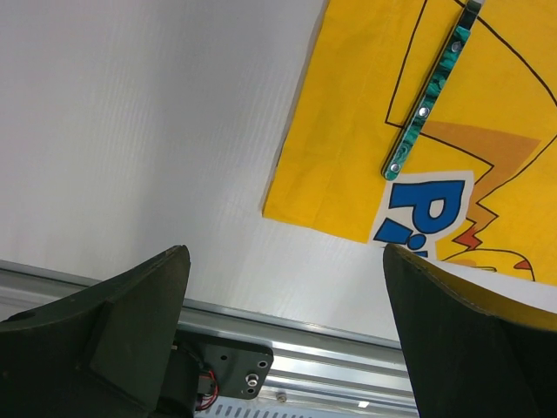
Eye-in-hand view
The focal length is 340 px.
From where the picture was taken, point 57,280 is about 11.6 in away.
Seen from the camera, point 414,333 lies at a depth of 4.4 in.
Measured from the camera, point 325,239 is 11.8 in away.
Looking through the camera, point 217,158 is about 10.2 in away.
